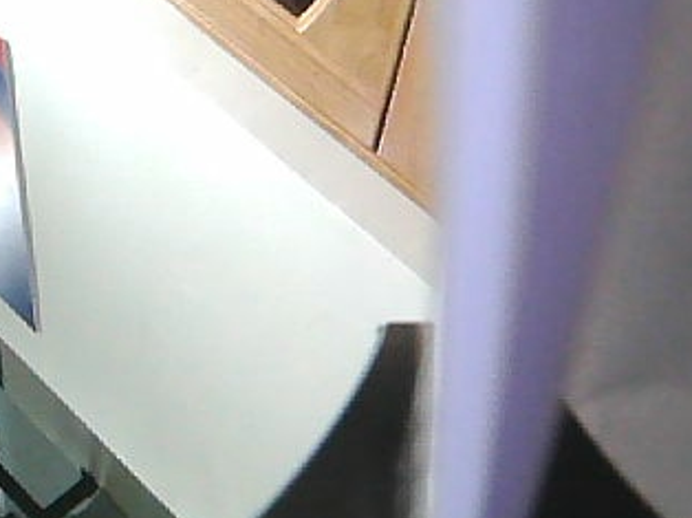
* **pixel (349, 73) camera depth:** 1071 millimetres
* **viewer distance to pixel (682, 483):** 443 millimetres
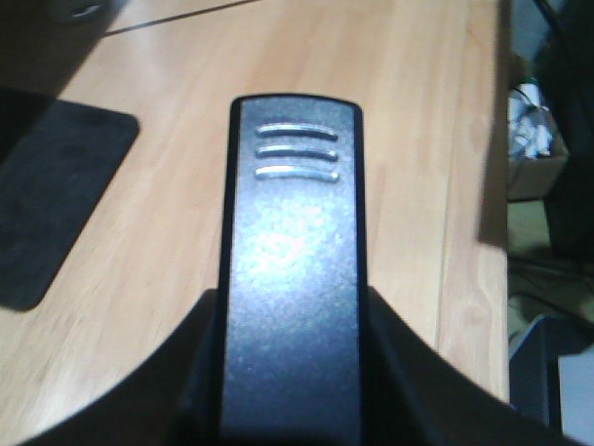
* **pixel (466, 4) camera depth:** 508 millimetres
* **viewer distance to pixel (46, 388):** 310 millimetres
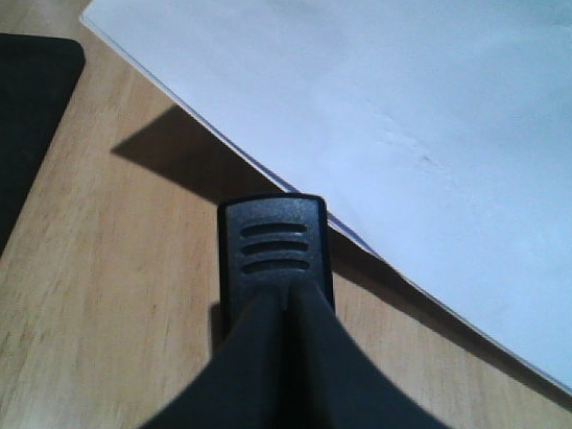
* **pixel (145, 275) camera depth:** 237 millimetres
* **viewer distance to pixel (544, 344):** 211 millimetres
